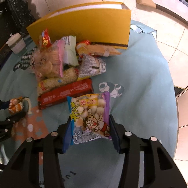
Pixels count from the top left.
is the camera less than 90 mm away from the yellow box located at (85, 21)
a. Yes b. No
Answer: b
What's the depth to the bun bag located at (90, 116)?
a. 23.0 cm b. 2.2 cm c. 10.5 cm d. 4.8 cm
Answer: c
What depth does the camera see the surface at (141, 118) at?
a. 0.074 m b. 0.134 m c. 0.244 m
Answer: b
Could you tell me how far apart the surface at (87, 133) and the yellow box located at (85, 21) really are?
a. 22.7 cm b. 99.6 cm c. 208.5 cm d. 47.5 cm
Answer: a
